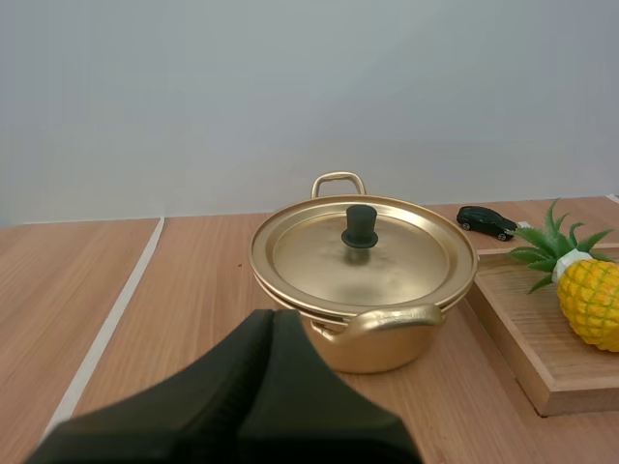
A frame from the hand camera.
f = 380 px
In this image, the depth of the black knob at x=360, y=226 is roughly 28 centimeters.
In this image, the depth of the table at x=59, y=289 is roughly 37 centimeters.
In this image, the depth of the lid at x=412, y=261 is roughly 27 centimeters.
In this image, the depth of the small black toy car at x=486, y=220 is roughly 43 centimeters.
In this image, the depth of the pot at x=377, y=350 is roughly 25 centimeters.
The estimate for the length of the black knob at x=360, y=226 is 3 centimeters.
